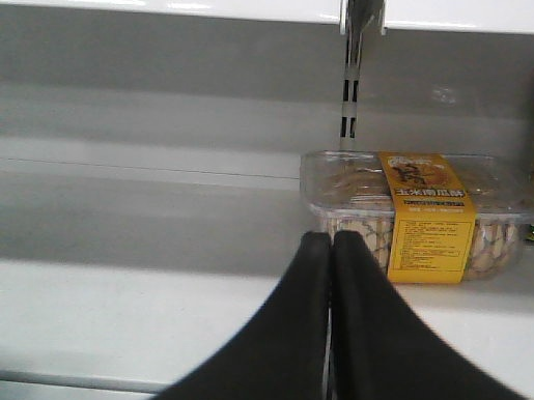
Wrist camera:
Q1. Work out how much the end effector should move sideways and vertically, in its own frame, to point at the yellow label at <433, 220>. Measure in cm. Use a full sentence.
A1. It's 9.3 cm right and 15.8 cm down in the gripper's frame.

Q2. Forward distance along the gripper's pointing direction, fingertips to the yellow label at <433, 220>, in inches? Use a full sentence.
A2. Along the tool axis, the yellow label at <433, 220> sits beyond the tool tip by 11.7 in.

